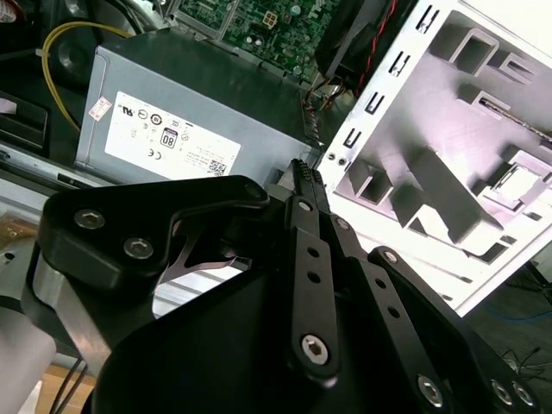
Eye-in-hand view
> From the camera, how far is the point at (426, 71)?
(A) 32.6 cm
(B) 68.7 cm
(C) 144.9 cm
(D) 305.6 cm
(A)
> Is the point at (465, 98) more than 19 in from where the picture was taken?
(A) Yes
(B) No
(B)
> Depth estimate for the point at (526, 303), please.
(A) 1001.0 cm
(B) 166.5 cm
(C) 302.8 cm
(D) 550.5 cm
(B)
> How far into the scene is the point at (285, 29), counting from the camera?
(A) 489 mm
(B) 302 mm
(B)
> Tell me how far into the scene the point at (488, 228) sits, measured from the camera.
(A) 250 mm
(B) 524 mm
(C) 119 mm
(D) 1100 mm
(A)
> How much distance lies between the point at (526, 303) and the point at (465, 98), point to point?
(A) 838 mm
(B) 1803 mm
(B)
